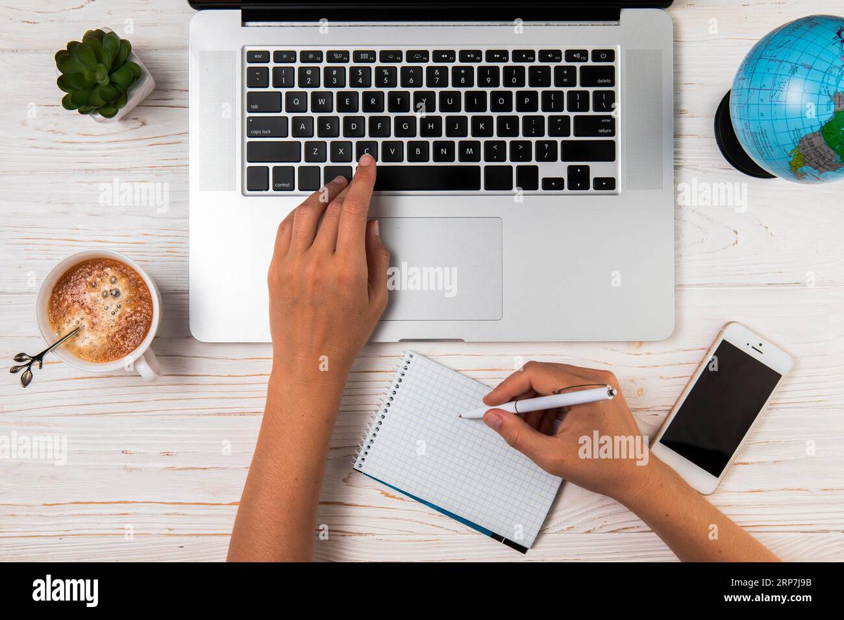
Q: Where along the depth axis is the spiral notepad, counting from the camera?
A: 21.9 inches
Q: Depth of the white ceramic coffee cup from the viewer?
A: 20.1 inches
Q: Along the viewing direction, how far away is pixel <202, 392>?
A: 22.2 inches
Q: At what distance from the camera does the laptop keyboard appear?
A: 21.2 inches
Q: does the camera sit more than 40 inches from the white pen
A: No
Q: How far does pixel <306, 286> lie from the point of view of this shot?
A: 20.9 inches
